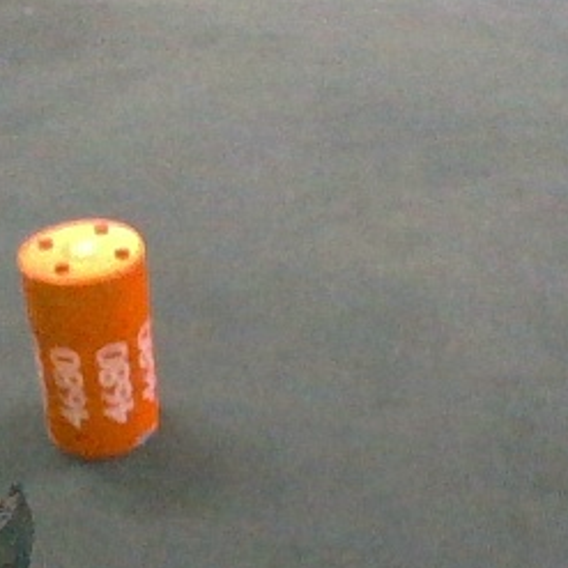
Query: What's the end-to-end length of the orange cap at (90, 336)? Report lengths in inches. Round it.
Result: Looks like 4 in.
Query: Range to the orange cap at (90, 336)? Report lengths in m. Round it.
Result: The depth is 0.33 m.
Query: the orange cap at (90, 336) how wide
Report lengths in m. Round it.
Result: Something like 0.04 m.
